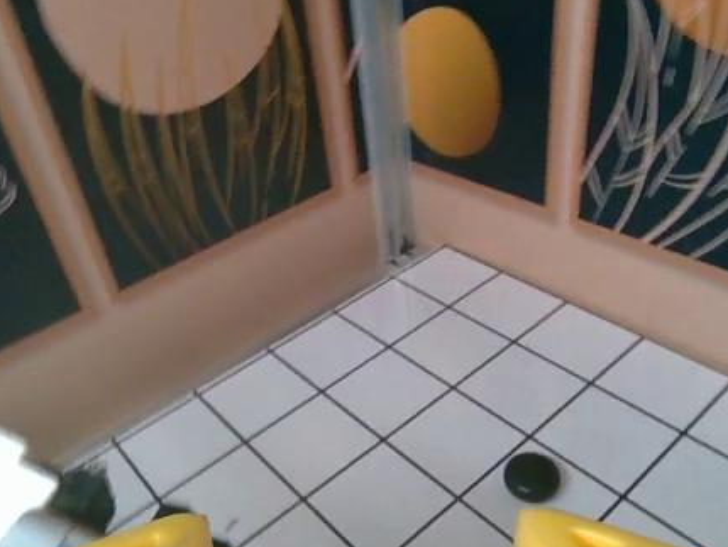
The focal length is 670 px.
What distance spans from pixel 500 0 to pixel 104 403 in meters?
0.61

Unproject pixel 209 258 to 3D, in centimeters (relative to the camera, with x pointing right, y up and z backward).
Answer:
(-18.4, 1.8, -79.0)

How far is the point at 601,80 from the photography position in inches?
25.72

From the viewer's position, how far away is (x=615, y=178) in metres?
0.69

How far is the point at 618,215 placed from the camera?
0.71 metres

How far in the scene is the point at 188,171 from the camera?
736 mm

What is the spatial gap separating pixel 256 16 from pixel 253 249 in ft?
0.88

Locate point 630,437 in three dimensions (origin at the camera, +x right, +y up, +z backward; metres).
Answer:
(0.251, -0.155, -0.627)

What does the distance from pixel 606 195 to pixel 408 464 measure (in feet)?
1.13

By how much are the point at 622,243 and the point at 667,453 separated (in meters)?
0.22

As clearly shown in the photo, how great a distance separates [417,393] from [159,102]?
1.322 ft

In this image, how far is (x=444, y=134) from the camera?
0.85 m

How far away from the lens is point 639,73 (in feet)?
2.04

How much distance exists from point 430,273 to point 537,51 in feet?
1.02

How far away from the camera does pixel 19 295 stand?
652mm

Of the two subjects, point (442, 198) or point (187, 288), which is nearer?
point (187, 288)

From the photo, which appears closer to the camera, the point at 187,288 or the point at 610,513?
the point at 610,513

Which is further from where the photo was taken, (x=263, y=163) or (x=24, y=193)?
(x=263, y=163)

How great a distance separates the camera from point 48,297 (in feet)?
2.21

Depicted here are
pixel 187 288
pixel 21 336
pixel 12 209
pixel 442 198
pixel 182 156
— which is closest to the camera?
pixel 12 209

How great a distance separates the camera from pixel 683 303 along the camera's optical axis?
691 millimetres

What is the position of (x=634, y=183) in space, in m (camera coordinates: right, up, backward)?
(0.270, 0.089, -0.676)

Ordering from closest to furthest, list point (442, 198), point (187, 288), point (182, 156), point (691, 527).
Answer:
1. point (691, 527)
2. point (182, 156)
3. point (187, 288)
4. point (442, 198)
